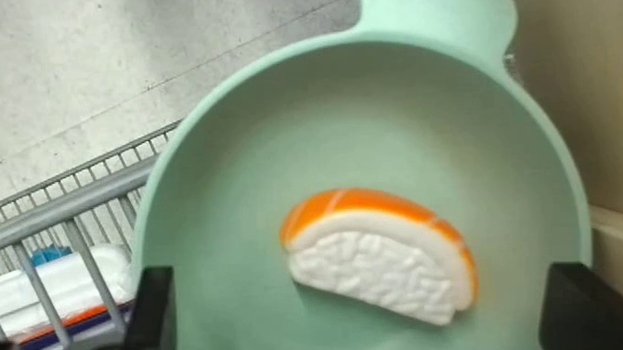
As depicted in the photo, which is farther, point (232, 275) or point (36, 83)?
point (36, 83)

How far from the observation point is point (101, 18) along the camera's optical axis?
2.917ft

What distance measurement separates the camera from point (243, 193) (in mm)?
199

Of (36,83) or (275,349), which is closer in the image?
(275,349)

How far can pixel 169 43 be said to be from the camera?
90.3 centimetres

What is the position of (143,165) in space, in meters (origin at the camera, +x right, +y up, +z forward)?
(-0.057, 0.003, 0.227)

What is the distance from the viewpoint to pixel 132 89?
2.962 ft

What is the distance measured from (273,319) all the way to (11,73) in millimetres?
797

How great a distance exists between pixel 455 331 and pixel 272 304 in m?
0.055

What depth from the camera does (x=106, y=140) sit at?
2.969 ft

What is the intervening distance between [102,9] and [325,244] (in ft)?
2.559

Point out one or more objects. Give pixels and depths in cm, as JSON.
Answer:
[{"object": "orange-edged slice", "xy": [377, 256], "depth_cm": 20.0}, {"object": "green bowl", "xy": [435, 97], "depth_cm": 18.6}]

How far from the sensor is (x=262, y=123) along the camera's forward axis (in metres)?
0.191

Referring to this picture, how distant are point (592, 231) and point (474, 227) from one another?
0.032 m

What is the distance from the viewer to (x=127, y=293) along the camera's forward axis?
1.982 ft

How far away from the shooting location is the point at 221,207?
0.197 m

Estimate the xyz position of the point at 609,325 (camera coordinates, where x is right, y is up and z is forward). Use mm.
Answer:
(58, -30, 139)
